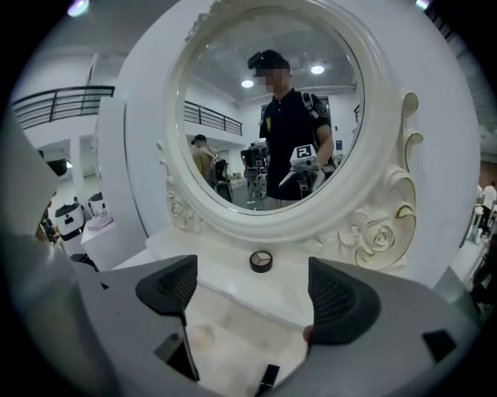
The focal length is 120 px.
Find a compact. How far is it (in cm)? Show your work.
Pixel: (260, 262)
Edge pixels: (249, 261), (272, 261)
Size in pixels = 272 − 249 = 23 px
True size ≈ 4.9 cm
Distance = focal length × true size ÷ size in pixels = 120 × 4.9 ÷ 23 = 25.6 cm
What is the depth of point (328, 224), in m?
0.165
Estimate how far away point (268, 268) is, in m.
0.221
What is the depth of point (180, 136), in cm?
30.9
